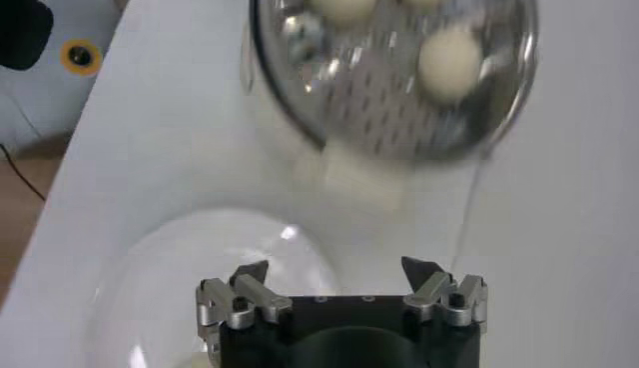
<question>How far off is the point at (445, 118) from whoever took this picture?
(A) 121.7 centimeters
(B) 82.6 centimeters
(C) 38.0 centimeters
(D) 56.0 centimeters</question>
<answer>C</answer>
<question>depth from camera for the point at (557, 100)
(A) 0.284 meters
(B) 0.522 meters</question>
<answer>B</answer>
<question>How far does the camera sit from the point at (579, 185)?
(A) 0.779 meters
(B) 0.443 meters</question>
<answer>B</answer>
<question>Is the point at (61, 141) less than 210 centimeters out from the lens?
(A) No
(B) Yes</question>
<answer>B</answer>
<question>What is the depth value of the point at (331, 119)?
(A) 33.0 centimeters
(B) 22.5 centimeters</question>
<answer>A</answer>
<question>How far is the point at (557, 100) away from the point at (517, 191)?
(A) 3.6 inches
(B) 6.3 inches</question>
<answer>B</answer>
